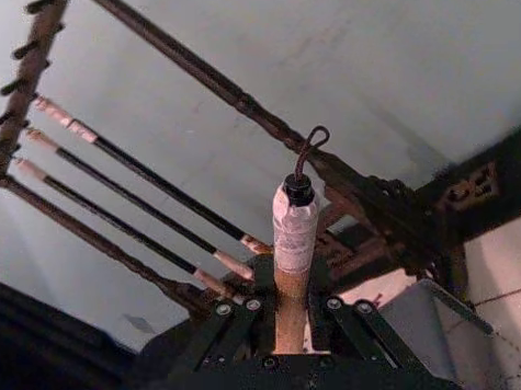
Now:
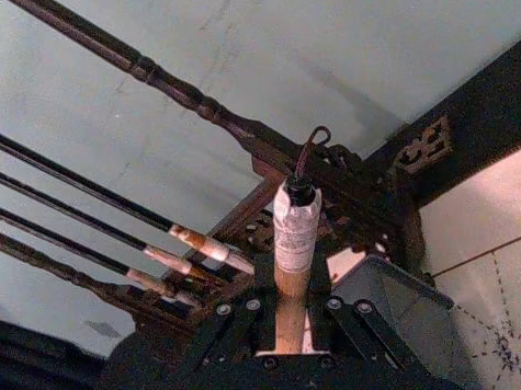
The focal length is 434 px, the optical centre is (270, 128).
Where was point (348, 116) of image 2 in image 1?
[401, 152]
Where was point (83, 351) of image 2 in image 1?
[117, 342]
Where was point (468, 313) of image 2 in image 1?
[506, 340]
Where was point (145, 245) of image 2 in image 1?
[215, 250]
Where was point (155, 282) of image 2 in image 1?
[217, 283]
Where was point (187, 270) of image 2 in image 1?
[249, 275]
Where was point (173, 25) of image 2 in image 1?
[255, 59]
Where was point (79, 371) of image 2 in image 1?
[112, 361]
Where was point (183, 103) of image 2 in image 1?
[274, 134]
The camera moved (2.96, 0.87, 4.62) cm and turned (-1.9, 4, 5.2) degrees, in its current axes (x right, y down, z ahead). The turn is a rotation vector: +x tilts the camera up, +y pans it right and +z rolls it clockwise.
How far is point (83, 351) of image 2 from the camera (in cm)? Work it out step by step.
Same point in image 1: (117, 342)
Lens distortion: small
Corrected for the turn = (117, 342) rotated by (1.9, -4, -5.2) degrees = (105, 344)
Parallax in x = 105 - 83 = 22 px
Pixels from centre = 105 - 270 = -165 px
Depth = (focal length · move right - pixels from centre · move ahead) / parallax = (434 · 2.96 - (-165) · 4.62) / 22 = (1284.64 - (-762.3)) / 22 = 2046.94 / 22 = 93.0 cm
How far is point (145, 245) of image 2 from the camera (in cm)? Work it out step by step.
Same point in image 1: (215, 250)
Lens distortion: small
Corrected for the turn = (215, 250) rotated by (1.9, -4, -5.2) degrees = (195, 242)
Parallax in x = 195 - 145 = 50 px
Pixels from centre = 195 - 270 = -75 px
Depth = (focal length · move right - pixels from centre · move ahead) / parallax = (434 · 2.96 - (-75) · 4.62) / 50 = (1284.64 - (-346.5)) / 50 = 1631.14 / 50 = 32.6 cm
